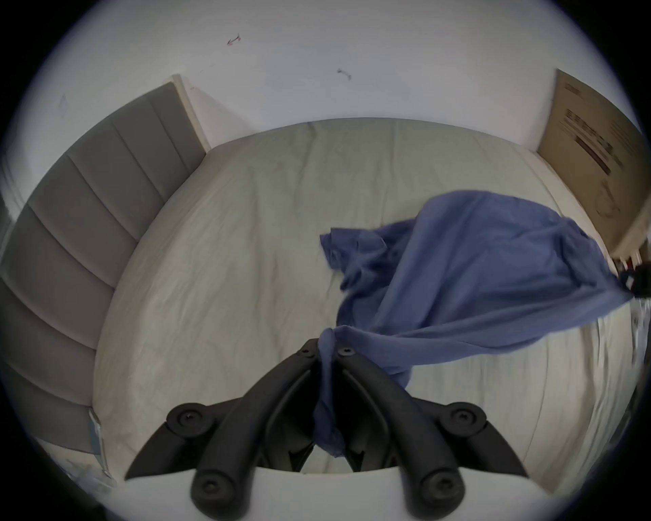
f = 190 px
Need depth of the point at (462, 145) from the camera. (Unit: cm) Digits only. 38.4
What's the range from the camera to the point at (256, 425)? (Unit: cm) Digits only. 4.3
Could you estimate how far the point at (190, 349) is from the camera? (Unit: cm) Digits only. 19.0
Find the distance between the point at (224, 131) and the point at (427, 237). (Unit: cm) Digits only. 82.3
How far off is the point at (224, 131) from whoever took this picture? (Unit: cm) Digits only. 58.9
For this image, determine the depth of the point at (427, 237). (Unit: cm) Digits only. 17.9
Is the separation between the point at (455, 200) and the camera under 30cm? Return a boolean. true
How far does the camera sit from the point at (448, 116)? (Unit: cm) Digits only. 47.6
